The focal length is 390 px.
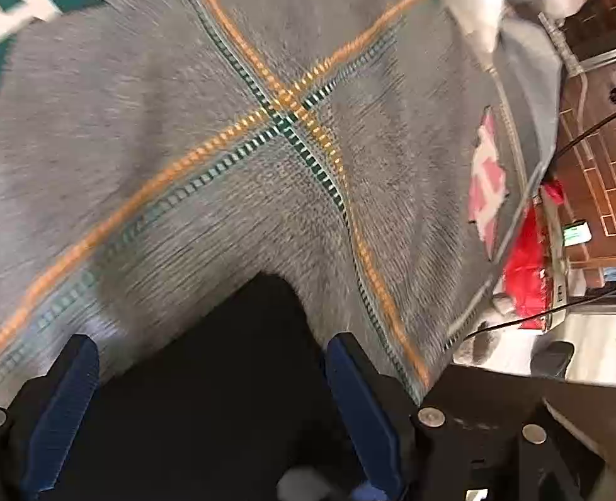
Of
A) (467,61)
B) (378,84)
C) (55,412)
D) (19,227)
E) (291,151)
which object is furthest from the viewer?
(467,61)

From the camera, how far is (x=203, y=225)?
0.523ft

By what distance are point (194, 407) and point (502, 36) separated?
1.274 ft

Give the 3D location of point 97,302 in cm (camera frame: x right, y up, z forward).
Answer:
(-8.2, -2.1, 13.6)

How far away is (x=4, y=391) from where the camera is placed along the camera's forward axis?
11.3 centimetres

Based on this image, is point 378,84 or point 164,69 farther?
point 378,84

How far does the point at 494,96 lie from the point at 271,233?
24.3 centimetres

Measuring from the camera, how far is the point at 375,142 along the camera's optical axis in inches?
8.20

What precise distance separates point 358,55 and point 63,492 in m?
0.27

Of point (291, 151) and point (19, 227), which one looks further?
point (291, 151)

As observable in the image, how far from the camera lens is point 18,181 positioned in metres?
0.12

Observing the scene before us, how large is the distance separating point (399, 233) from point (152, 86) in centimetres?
15.1

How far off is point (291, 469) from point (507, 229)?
24.3cm

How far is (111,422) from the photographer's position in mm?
135

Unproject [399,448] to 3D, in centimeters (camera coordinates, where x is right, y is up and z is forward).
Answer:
(2.2, -4.2, 7.5)

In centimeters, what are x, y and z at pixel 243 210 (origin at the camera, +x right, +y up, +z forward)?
(-2.8, 1.8, 16.9)

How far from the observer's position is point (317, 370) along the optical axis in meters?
0.18

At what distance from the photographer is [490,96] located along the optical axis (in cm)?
28.2

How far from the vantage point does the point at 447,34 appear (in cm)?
26.0

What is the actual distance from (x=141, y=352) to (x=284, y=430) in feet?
0.25

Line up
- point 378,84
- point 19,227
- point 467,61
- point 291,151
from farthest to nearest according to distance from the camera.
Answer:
point 467,61, point 378,84, point 291,151, point 19,227

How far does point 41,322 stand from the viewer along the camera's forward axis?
0.12 metres

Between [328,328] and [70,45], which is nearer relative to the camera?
[70,45]
